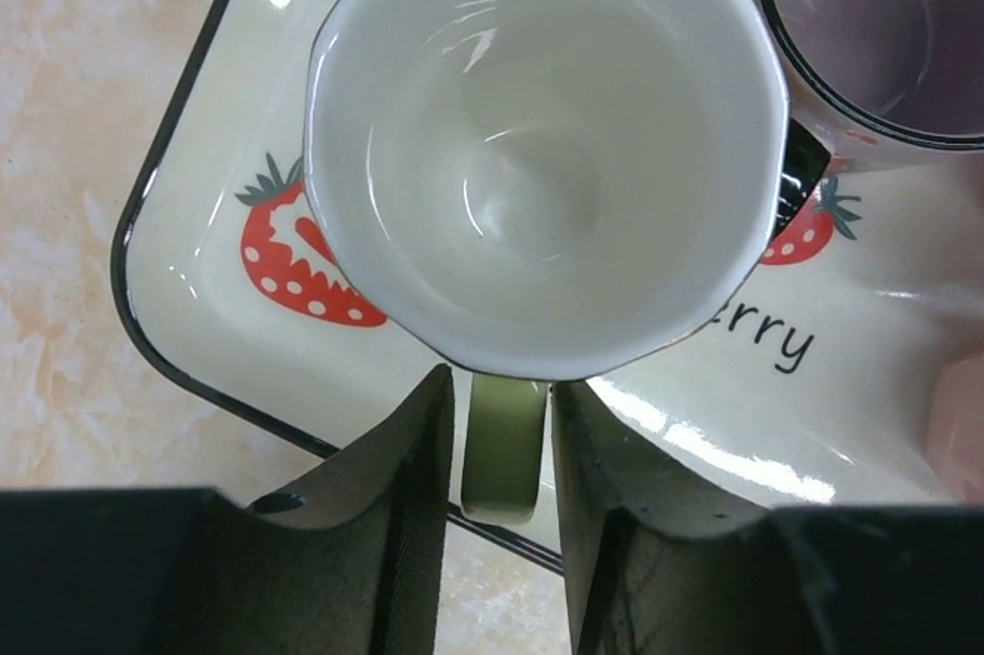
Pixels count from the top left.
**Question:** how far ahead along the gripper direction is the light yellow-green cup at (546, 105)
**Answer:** 0.031 m

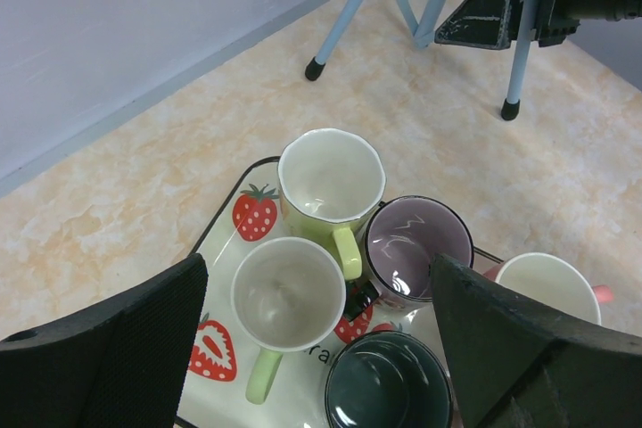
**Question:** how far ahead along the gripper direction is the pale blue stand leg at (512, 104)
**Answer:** 0.310 m

